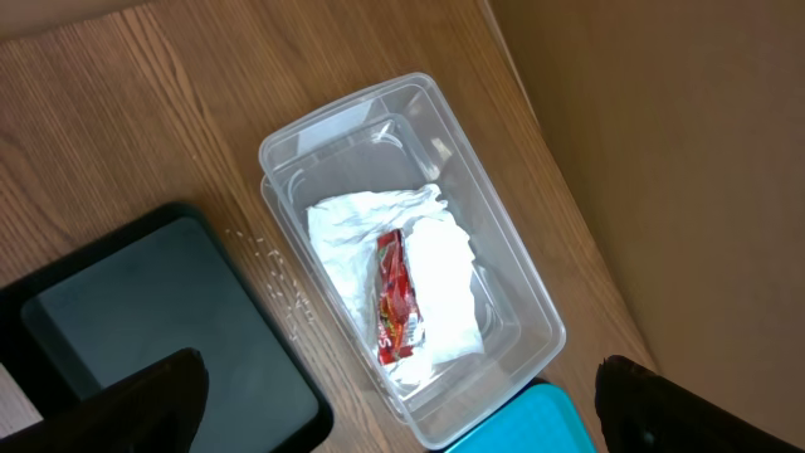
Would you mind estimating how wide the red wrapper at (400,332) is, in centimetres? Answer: Maybe 3.7 centimetres.
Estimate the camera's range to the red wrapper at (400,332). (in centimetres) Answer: It's 41.0 centimetres away.
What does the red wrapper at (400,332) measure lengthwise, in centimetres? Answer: Roughly 13.0 centimetres at its longest.
